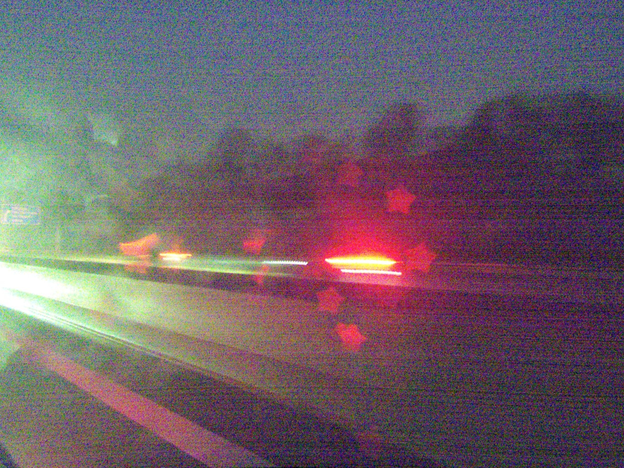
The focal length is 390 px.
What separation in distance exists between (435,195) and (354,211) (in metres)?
6.62

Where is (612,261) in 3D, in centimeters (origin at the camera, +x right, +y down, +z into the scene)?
(1608, 146, 2226)

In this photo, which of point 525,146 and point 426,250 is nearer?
point 426,250

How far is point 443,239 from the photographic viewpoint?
27511mm

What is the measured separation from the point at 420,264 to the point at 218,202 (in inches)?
2063

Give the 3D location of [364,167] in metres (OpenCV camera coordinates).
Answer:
(6.15, -7.64, 46.59)

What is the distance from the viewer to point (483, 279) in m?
24.1

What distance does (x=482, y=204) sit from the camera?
2610 centimetres

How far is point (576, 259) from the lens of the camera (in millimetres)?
23169

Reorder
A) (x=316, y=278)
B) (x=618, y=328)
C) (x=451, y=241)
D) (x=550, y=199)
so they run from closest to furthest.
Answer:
(x=618, y=328), (x=316, y=278), (x=550, y=199), (x=451, y=241)

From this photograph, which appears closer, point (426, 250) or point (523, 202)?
point (523, 202)

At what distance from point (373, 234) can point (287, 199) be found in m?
19.7

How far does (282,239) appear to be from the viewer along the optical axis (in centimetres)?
3638

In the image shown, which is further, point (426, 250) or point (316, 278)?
point (426, 250)

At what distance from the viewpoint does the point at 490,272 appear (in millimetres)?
24043

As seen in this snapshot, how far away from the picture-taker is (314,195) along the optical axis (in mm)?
47321

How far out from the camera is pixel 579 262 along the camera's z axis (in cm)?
2308

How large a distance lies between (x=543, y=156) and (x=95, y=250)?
6606 cm

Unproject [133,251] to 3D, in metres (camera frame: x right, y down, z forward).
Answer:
(-27.29, 2.65, 57.61)

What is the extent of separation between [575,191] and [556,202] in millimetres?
1046

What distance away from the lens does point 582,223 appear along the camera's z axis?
2271cm

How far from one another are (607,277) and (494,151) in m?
20.1

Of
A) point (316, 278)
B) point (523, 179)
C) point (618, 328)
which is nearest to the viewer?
point (618, 328)
